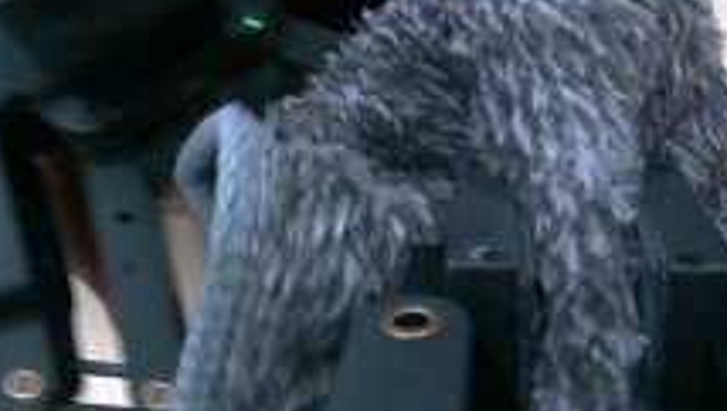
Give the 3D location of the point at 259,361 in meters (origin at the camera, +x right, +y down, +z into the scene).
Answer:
(-0.011, 0.018, 0.091)

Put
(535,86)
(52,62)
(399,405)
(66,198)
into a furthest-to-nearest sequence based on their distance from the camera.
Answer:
1. (66,198)
2. (52,62)
3. (535,86)
4. (399,405)

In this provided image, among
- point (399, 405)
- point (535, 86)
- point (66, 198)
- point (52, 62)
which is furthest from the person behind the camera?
point (66, 198)

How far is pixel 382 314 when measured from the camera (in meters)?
0.071

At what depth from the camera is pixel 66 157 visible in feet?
0.520

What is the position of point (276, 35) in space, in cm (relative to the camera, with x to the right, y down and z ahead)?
(-1.8, -3.6, 15.8)

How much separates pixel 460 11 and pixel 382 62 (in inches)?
0.48

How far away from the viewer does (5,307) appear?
0.471 feet

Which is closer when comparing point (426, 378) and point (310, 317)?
point (426, 378)

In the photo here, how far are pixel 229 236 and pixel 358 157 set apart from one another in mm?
18

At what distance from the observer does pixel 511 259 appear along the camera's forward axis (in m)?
0.073

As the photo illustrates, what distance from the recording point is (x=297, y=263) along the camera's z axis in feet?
0.288

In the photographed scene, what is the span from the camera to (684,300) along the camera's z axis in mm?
70

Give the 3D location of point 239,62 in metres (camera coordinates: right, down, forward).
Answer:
(-0.025, -0.030, 0.159)

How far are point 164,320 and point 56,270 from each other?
0.079 feet

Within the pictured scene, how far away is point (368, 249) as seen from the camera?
0.088m

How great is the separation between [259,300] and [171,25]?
0.081 metres

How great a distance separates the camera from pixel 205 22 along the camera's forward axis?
15.5 centimetres

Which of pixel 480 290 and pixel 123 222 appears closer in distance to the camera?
pixel 480 290

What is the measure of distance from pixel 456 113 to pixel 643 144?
0.024 meters

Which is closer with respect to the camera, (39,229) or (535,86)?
(535,86)

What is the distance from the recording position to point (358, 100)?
0.305ft
